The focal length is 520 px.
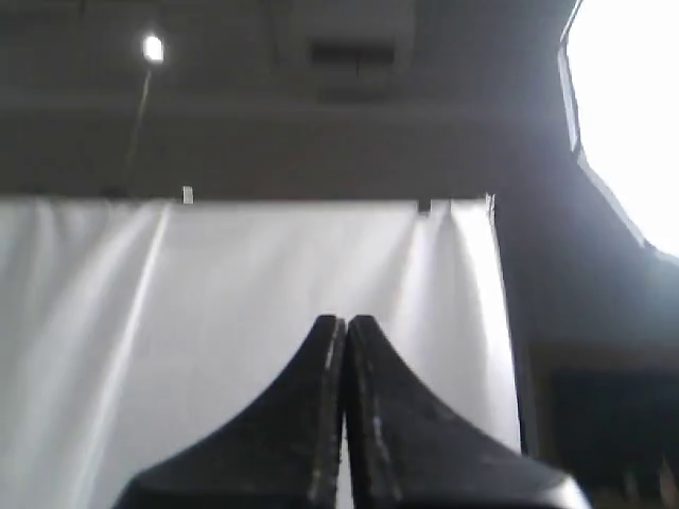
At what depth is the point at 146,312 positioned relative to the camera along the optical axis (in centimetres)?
69.0

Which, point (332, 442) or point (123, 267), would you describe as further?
point (123, 267)

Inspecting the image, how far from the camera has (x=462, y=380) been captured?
2.370ft

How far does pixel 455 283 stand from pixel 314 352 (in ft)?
2.353

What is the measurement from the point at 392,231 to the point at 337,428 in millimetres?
719

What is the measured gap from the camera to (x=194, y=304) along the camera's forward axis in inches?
27.63

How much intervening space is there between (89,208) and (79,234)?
0.135ft

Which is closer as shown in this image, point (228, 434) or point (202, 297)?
point (228, 434)

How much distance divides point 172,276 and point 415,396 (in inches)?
26.53

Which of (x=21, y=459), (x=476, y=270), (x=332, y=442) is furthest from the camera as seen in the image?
(x=476, y=270)

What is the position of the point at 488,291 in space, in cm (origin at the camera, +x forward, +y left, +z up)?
(78.0, -22.4, -8.4)

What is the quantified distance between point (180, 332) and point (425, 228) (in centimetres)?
38.7

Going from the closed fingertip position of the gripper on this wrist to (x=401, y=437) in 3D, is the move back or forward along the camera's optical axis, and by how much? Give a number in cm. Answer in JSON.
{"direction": "back", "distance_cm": 5.3}

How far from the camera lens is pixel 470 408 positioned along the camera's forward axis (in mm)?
707

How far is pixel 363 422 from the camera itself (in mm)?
79

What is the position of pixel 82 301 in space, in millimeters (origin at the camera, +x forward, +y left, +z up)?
(670, 325, -85)

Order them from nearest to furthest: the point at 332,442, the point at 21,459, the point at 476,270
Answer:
the point at 332,442 → the point at 21,459 → the point at 476,270

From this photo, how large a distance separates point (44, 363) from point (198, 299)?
196 mm

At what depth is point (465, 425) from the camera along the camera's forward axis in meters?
0.072

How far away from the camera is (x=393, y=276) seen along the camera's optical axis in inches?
30.02

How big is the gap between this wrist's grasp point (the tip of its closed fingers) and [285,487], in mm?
69

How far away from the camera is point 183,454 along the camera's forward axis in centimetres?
6.2

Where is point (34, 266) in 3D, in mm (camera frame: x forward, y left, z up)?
(698, 402, -42)

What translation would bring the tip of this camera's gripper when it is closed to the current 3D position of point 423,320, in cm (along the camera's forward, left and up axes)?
(62.7, -12.1, -8.9)

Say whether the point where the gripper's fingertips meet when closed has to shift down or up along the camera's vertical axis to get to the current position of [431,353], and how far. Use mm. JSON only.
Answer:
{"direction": "down", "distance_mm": 131}

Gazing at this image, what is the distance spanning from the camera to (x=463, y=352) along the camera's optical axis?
0.741 meters
